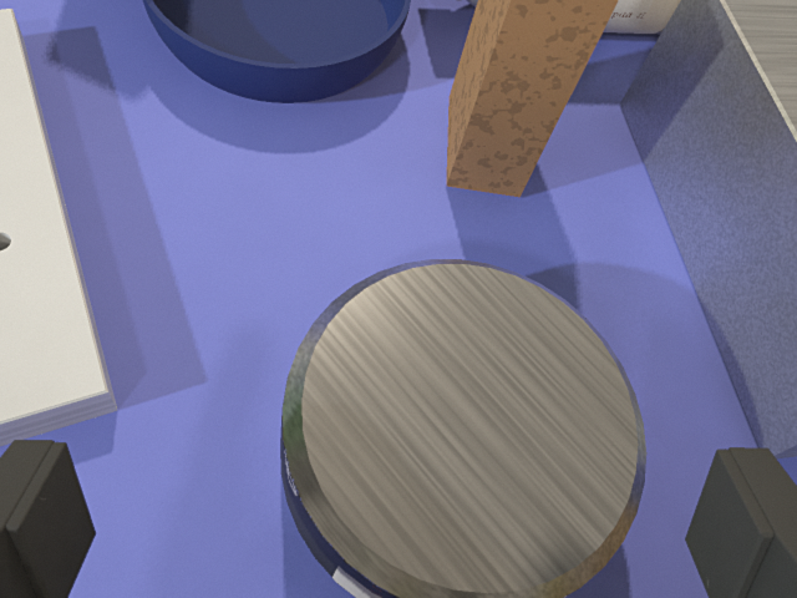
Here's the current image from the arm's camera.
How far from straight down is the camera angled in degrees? 31
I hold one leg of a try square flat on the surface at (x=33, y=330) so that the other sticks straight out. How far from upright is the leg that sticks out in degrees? 0
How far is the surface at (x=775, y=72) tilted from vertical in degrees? 90
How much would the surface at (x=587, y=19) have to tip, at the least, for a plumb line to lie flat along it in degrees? 0
